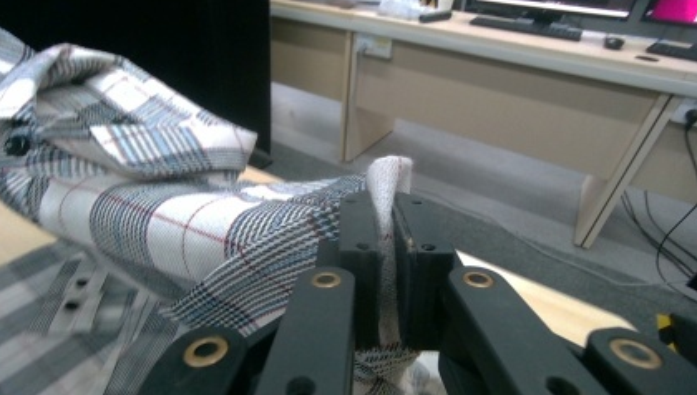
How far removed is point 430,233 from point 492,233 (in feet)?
5.409

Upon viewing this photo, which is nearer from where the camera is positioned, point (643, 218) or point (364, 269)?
point (364, 269)

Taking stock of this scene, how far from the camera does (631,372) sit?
50 mm

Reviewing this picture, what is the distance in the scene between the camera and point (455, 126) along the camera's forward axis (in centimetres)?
158.7

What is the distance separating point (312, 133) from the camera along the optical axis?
7.507 ft

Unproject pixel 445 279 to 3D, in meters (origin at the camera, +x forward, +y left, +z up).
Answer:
(0.074, -0.020, -0.017)

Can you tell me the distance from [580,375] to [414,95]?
1663 mm

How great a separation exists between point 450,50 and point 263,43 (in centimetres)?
74.9

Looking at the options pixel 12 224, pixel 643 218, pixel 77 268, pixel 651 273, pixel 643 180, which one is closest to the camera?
pixel 77 268

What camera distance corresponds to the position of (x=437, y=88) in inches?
61.00

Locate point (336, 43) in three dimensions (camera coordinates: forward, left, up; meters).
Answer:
(1.698, 0.059, 0.724)

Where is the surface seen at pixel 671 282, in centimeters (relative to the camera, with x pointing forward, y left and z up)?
(140.9, -126.4, -33.5)

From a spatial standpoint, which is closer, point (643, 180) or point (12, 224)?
point (12, 224)

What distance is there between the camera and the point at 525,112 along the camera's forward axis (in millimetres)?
1409

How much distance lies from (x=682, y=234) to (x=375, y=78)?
5.183ft

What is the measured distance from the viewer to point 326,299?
0.065m

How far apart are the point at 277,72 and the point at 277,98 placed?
79.3 centimetres

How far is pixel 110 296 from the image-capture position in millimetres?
366

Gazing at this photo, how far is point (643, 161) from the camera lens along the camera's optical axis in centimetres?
128.2

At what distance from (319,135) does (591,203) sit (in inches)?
58.67

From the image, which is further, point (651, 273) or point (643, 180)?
point (651, 273)

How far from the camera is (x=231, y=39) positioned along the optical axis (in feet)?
4.820

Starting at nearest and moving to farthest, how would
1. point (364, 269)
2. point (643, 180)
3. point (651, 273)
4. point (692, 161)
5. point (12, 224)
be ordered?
point (364, 269) → point (12, 224) → point (692, 161) → point (643, 180) → point (651, 273)
